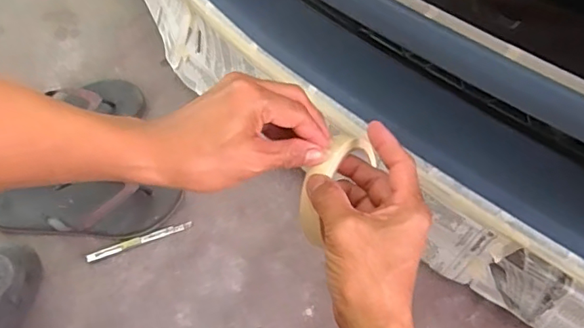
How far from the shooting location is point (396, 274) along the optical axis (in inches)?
13.02

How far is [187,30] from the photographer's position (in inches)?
29.44

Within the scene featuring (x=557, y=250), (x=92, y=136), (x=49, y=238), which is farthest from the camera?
(x=49, y=238)

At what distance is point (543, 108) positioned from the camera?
394mm

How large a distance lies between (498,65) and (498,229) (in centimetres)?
20.3

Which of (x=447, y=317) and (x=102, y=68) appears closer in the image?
(x=447, y=317)

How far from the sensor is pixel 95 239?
72.1 cm

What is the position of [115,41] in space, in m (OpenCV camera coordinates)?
(-0.304, -0.211, 0.877)

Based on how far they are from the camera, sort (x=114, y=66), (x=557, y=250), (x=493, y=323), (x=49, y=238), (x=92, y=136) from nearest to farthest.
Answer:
(x=92, y=136) → (x=557, y=250) → (x=493, y=323) → (x=49, y=238) → (x=114, y=66)

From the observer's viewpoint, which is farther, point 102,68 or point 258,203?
point 102,68

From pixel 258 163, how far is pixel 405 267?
12.4 centimetres

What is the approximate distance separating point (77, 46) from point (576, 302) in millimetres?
841

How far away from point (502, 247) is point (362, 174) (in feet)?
0.752

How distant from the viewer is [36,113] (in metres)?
0.324

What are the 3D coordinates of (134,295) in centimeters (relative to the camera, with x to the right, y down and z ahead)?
(-21.1, 17.6, 68.2)

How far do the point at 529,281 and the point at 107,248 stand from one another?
0.542m

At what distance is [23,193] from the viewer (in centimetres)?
73.9

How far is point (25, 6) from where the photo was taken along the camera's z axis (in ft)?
3.128

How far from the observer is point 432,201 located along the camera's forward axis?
1.829ft

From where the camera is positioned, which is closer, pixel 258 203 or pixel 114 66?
pixel 258 203

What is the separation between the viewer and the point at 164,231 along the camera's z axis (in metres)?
0.725

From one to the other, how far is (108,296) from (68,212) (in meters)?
0.140

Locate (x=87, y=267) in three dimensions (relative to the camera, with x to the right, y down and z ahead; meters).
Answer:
(-0.286, 0.144, 0.712)
